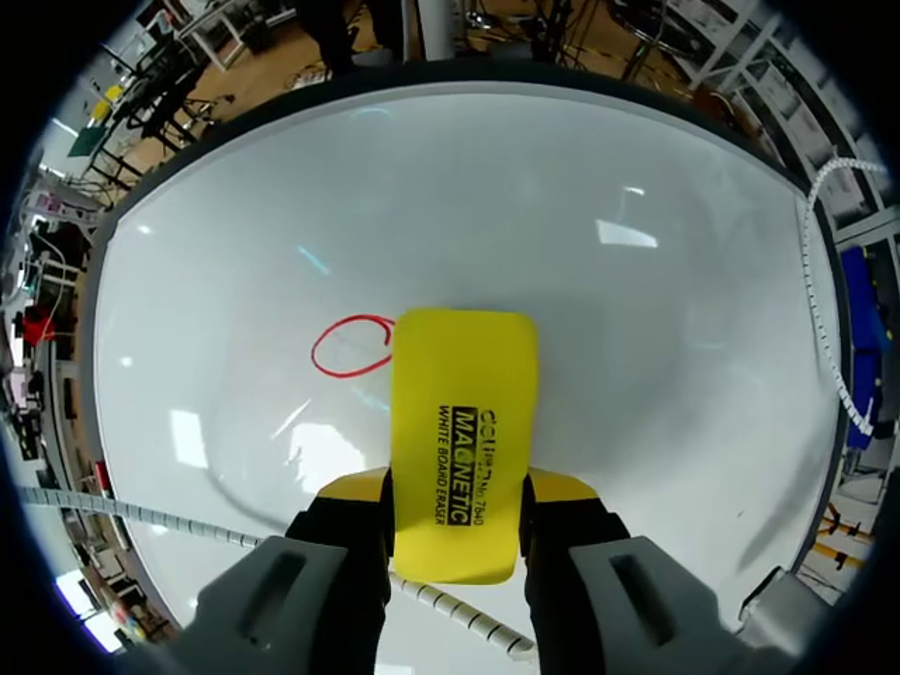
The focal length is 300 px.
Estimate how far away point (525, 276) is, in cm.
12.6
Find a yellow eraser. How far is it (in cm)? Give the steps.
Position in the image: (464, 397)
Opposite edges: (392, 443), (529, 449)
Size in pixels = √((529 − 392)² + (449 − 443)²) = 137 px
Physical size ≈ 4.2 cm
Distance from the camera = focal length × physical size / size in pixels = 300 × 4.2 / 137 = 9.2 cm
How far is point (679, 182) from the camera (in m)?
0.128
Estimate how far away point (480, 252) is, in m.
0.127
